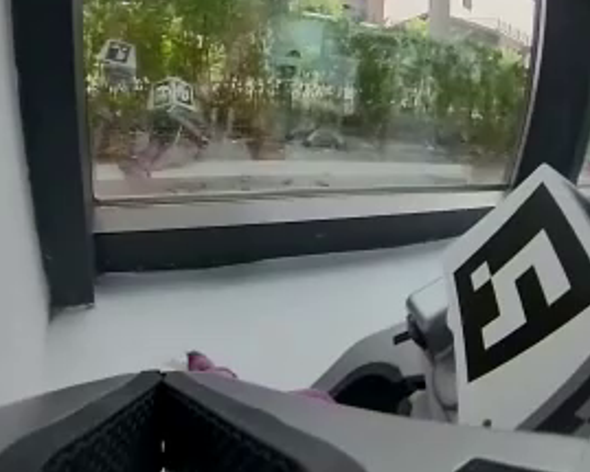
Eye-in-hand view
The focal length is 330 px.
Input: Kindly provide the distance between pixel (x=404, y=181) and pixel (x=384, y=354). (Unit: cm) Format: JSON
Output: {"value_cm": 45.9}
Input: As seen in the photo, which lies farther from the camera: pixel (x=117, y=194) or pixel (x=384, y=354)? Format: JSON
Output: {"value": "pixel (x=117, y=194)"}
Input: If I'm looking through this camera, how far away is pixel (x=141, y=398) in cm? Format: JSON
Output: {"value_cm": 8.4}
